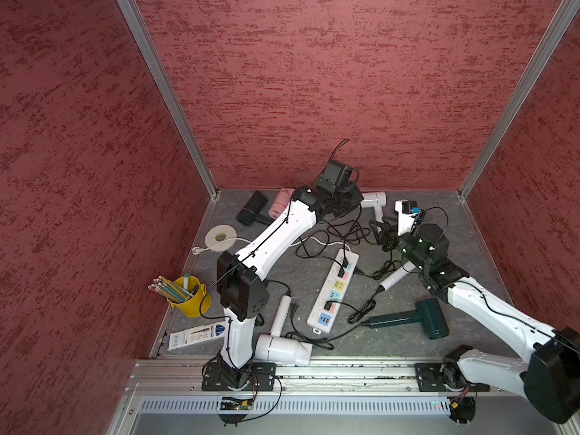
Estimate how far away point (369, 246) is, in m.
1.045
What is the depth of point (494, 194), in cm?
105.8
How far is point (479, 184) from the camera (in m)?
1.165
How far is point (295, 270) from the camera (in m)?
0.974
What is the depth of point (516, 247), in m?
0.929
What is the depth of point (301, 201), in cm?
57.8
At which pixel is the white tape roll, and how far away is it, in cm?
(216, 233), 107.2 cm
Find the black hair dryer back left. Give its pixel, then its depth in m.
(247, 214), 1.074 m
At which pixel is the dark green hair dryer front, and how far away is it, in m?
(428, 310), 0.835 m
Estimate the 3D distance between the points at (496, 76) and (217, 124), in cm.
99.4
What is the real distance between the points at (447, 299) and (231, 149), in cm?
95.8
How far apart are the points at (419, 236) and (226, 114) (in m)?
0.808
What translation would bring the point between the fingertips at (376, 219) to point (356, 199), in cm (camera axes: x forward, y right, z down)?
-5.8, -6.6, -5.6
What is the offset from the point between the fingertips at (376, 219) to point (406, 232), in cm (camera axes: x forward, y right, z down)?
-8.9, 6.3, 3.3
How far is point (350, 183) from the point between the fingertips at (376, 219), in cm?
14.0
